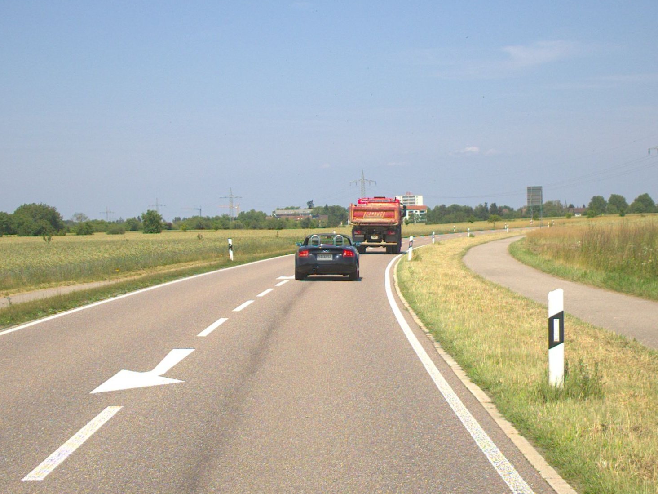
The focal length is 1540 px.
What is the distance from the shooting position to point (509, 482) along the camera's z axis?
364 inches

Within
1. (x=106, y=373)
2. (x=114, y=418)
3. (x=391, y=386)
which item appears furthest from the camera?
(x=106, y=373)

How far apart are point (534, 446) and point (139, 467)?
2901mm

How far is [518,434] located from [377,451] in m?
1.50

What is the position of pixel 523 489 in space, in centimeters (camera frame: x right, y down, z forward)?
(113, 141, 899)

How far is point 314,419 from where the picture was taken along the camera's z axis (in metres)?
12.1

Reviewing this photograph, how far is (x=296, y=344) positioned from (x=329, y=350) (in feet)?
2.71

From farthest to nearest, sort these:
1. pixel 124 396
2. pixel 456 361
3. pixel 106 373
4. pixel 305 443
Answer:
pixel 456 361, pixel 106 373, pixel 124 396, pixel 305 443

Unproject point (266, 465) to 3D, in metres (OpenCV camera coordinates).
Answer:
(-0.40, 1.38, 9.78)

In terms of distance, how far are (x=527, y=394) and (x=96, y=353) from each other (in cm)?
641

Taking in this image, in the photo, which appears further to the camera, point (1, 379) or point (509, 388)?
point (1, 379)

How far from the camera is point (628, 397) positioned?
13.1 metres

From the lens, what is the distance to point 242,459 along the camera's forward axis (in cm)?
993

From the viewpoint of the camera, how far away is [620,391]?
1339 cm

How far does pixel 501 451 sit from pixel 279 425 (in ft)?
6.27

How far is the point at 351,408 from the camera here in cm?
1280

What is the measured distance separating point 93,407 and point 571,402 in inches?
154

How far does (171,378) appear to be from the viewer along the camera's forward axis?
15.0 metres

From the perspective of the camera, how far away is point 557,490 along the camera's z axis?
903 centimetres

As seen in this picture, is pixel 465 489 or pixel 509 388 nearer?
pixel 465 489

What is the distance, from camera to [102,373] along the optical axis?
612 inches

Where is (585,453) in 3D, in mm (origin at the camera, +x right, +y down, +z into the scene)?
(1644, 1317, 9897)

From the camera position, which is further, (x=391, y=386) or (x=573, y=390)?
(x=391, y=386)
